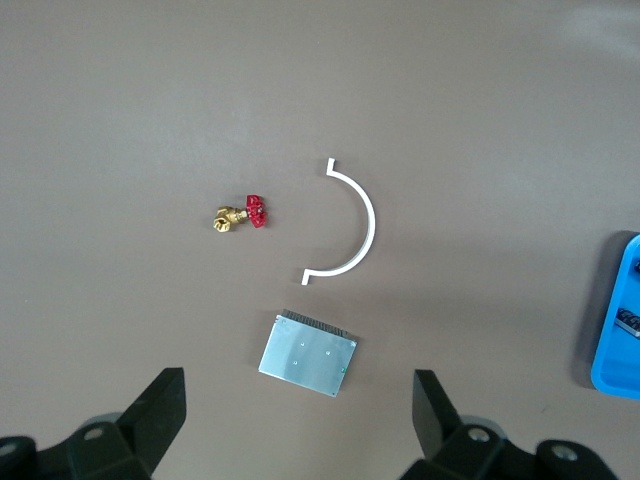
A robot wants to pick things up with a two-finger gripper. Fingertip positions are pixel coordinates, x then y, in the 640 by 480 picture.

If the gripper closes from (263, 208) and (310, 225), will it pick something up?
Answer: No

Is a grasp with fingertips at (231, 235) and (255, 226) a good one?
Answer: No

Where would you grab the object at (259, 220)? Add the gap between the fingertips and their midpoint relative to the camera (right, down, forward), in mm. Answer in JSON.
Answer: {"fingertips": [[245, 214], [270, 206]], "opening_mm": 40, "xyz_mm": [-100, -52, 595]}

